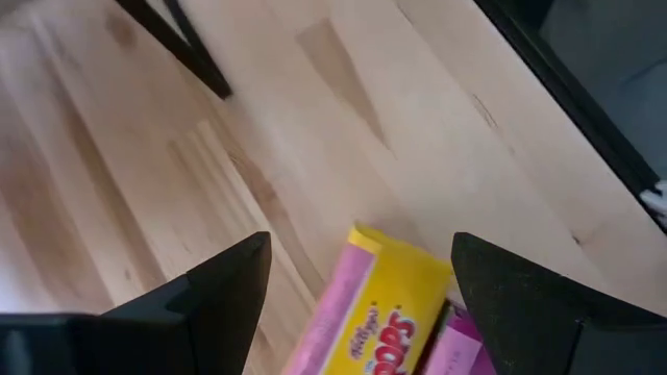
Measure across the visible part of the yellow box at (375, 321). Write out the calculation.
Actual size ≈ 4.0 cm
Edge pixels: (322, 296), (426, 345)
Size in the image = √((426 - 322)² + (345 - 296)²) = 115 px
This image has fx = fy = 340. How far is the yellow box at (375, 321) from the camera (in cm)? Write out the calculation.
Distance = focal length · actual size / size in the image = 340 · 4.0 / 115 = 11.8 cm
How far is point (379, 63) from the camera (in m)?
0.267
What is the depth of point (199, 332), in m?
0.061
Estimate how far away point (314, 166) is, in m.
0.258
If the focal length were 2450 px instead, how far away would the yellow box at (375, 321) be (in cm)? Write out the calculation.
Distance = focal length · actual size / size in the image = 2450 · 4.0 / 115 = 85.2 cm
